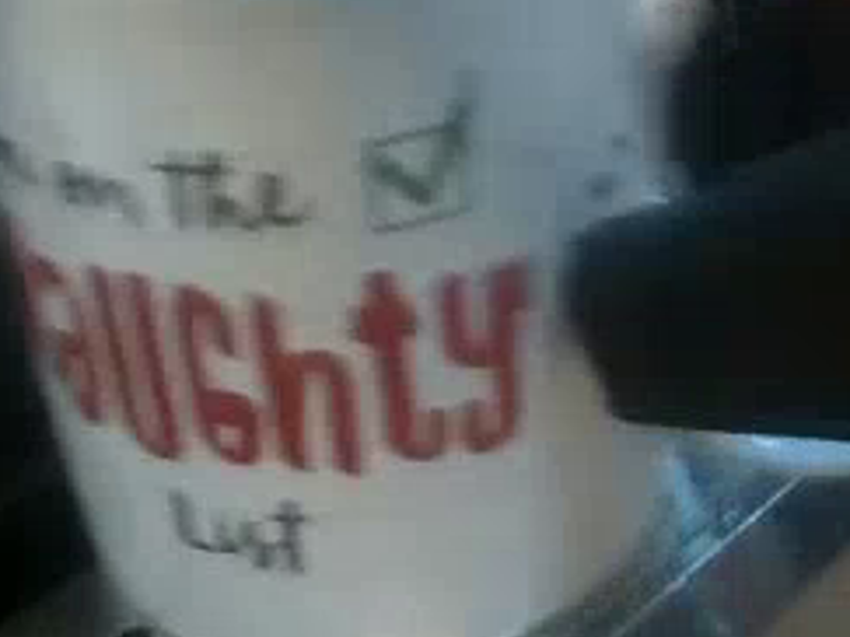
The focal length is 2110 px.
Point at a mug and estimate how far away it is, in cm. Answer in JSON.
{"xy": [306, 89], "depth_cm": 20.6}
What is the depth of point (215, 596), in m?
0.259
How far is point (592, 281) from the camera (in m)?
0.233
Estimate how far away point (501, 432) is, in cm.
24.3
